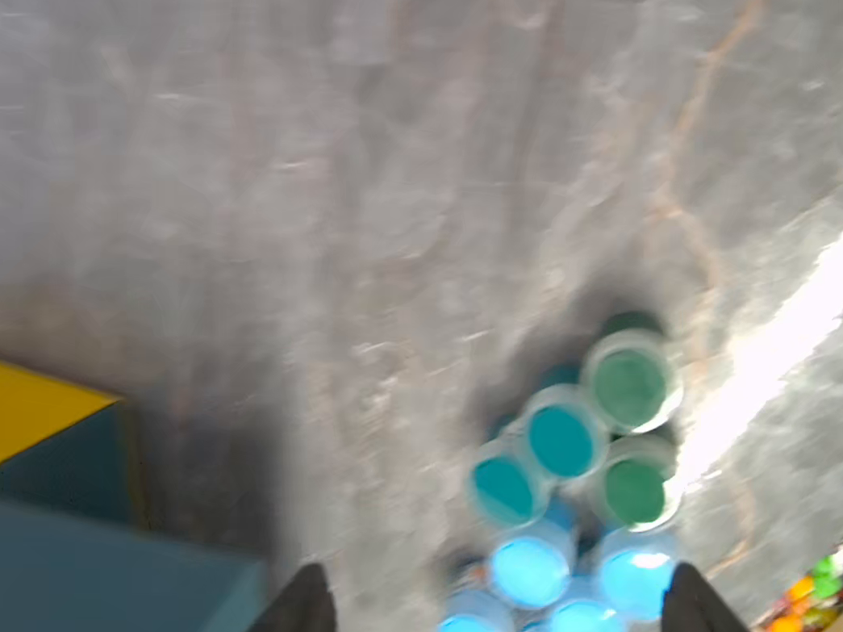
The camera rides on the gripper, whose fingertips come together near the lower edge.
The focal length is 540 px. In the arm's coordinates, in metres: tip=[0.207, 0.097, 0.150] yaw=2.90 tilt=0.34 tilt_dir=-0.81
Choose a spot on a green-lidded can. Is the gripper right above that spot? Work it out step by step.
Green-lidded can: pixel (630, 378)
Spot straight below the gripper: (590, 326)
Gap right in the picture ~ 0.018 m
Gap up in the picture ~ -0.005 m
Picture right, in the arm's axes = (cos(yaw), sin(yaw)) = (cos(2.90), sin(2.90)) = (-0.971, 0.239)
Picture up, in the arm's axes = (-sin(yaw), cos(yaw)) = (-0.239, -0.971)
Move = gap right * picture right + gap up * picture up = 0.018 * (-0.971, 0.239) + (-0.005) * (-0.239, -0.971) = (-0.016, 0.009) m
Goal = tip + move = (0.207, 0.097) + (-0.016, 0.009) = (0.191, 0.106) m
Distance to move = sqrt((-0.016)**2 + 0.009**2) = 0.018 m
Lined up (within 0.02 m)? 0.018 < 0.02, so yes
